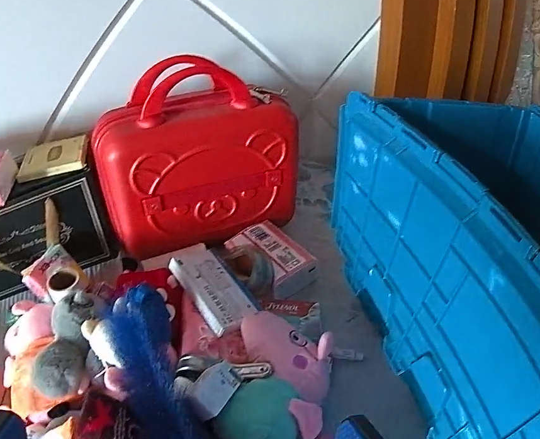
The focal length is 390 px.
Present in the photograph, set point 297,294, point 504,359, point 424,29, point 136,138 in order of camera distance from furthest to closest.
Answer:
point 424,29 > point 297,294 > point 136,138 > point 504,359

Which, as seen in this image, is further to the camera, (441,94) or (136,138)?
(441,94)

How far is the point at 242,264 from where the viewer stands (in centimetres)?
53.5

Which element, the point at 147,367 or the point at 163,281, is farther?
the point at 163,281

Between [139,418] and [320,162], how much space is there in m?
0.714

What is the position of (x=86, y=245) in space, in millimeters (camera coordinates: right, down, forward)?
(-292, 36, 571)

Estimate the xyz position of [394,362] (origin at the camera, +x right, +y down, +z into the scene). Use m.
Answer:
(0.150, 0.153, 0.409)

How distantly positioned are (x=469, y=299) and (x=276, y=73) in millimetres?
598

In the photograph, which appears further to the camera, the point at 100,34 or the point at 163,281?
the point at 100,34

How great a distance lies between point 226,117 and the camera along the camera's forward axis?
52.2 cm

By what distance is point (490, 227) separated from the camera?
0.264 metres

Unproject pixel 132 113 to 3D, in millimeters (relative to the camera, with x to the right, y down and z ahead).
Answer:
(-183, -156, 510)

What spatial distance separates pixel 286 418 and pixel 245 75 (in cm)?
60.1

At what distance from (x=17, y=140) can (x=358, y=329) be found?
61.7 centimetres

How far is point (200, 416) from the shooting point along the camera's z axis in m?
0.326

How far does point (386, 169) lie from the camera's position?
36.9 centimetres

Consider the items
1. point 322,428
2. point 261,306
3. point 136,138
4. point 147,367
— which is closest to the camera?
point 147,367

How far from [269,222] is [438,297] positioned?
0.351 metres

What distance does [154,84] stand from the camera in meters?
0.555

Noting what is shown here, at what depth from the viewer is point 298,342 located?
42.9cm

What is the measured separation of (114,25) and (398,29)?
528mm

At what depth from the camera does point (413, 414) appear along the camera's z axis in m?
0.439

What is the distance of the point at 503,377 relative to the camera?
0.244 meters
